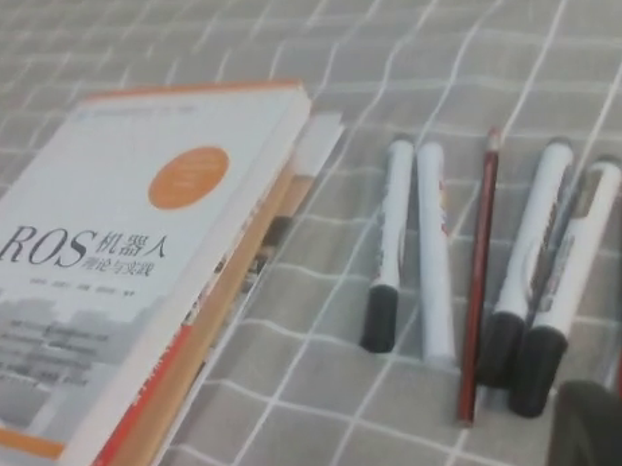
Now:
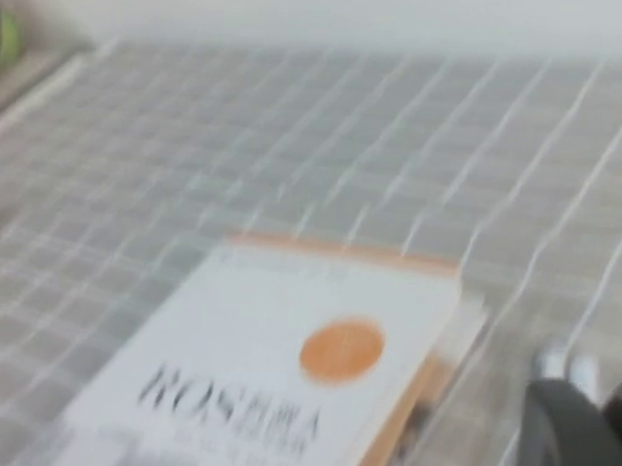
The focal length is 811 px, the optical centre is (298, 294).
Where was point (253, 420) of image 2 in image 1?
[104, 255]
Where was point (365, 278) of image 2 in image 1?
[213, 106]
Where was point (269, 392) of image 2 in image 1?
[120, 227]
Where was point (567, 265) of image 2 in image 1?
[420, 65]
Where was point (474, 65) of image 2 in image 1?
out of view
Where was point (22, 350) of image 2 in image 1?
out of view
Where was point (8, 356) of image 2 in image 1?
out of view
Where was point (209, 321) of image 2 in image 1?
[64, 175]
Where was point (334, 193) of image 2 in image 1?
[201, 43]
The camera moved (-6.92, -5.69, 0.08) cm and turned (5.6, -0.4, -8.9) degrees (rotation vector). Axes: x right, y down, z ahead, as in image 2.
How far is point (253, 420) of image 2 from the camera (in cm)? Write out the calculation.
Match in image 1: (104, 255)
Lens distortion: small
Without the rotation = (104, 255) rotated by (-5.6, 0.4, 8.9) degrees = (112, 305)
Shift in x = 112 - 253 = -141 px
Pixels from centre = 112 - 298 = -186 px
Depth = (focal length · move right - pixels from centre · move ahead) / shift = (811 · (-6.92) - (-186) · 0.08) / (-141) = (-5612.12 - (-14.88)) / (-141) = -5597.24 / (-141) = 39.7 cm
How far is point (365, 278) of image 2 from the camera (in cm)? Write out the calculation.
Match in image 1: (213, 106)
Lens distortion: small
Without the rotation = (213, 106) rotated by (-5.6, 0.4, 8.9) degrees = (244, 178)
Shift in x = 244 - 365 = -121 px
Pixels from centre = 244 - 298 = -54 px
Depth = (focal length · move right - pixels from centre · move ahead) / shift = (811 · (-6.92) - (-54) · 0.08) / (-121) = (-5612.12 - (-4.32)) / (-121) = -5607.8 / (-121) = 46.3 cm
